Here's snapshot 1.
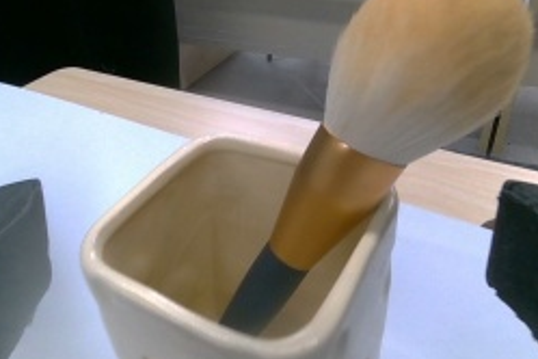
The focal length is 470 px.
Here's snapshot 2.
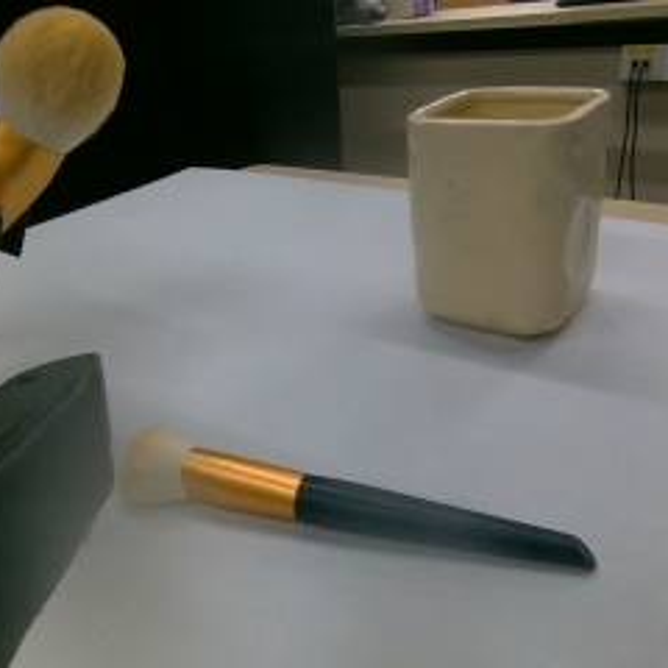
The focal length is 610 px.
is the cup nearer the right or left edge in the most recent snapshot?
right

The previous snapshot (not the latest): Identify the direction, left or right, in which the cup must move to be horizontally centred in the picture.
right

